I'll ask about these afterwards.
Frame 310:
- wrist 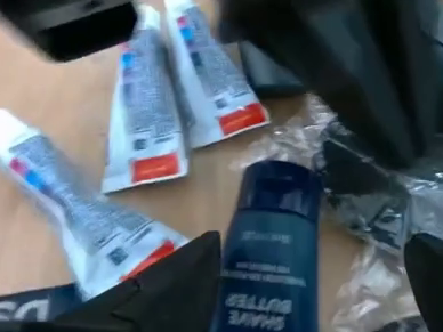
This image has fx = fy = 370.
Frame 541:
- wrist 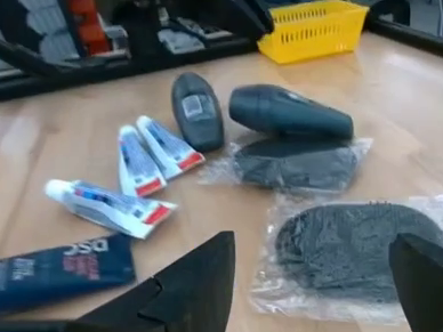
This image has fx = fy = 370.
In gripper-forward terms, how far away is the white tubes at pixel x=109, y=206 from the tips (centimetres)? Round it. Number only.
13
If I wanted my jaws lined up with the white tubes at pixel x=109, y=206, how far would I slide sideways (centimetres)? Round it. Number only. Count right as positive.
-12
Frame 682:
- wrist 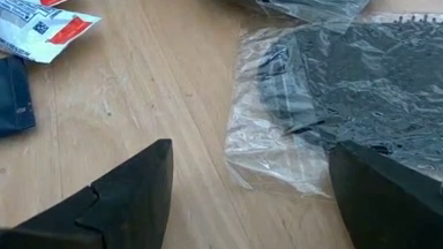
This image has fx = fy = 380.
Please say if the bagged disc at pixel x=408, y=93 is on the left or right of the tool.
right
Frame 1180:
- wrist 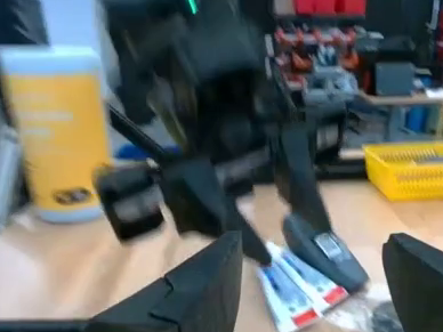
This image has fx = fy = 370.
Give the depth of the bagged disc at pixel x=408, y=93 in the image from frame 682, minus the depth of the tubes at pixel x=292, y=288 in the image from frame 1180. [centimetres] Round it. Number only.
-20
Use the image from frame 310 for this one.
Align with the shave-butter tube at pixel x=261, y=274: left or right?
left
